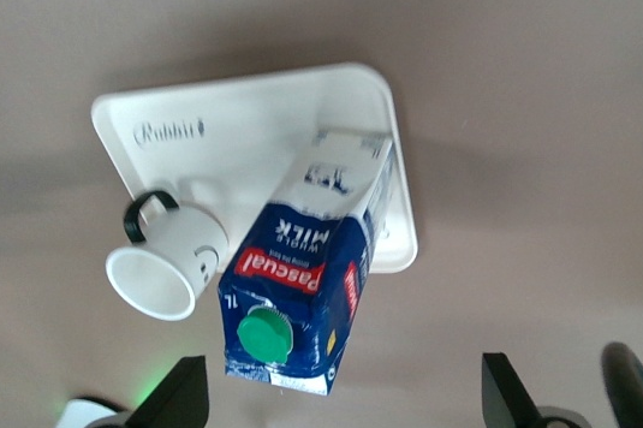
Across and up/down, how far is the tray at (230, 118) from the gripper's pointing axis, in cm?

Go 12.3 cm left and 9.6 cm up.

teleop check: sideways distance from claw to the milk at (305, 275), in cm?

Roughly 2.9 cm left.

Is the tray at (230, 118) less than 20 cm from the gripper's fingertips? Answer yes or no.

no

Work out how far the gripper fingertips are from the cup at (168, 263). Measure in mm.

My estimate: 317 mm.

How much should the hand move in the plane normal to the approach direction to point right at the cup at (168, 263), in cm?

Move the gripper 17.7 cm left and 3.7 cm down.

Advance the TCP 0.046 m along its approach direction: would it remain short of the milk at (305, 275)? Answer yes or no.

yes

